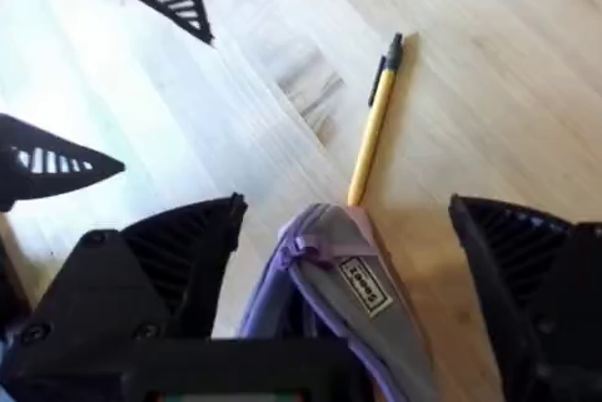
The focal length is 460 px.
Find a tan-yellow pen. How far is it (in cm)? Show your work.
Pixel: (389, 65)
Edges: (350, 205), (399, 33)
Apparent span = sqrt((399 - 350)^2 + (205 - 33)^2) = 179 px
True span: about 14.4 cm
Distance = focal length * true span / apparent span = 460 * 14.4 / 179 = 37.0 cm
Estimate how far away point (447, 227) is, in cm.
33.3
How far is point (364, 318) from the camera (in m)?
0.272
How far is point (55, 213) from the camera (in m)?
0.412
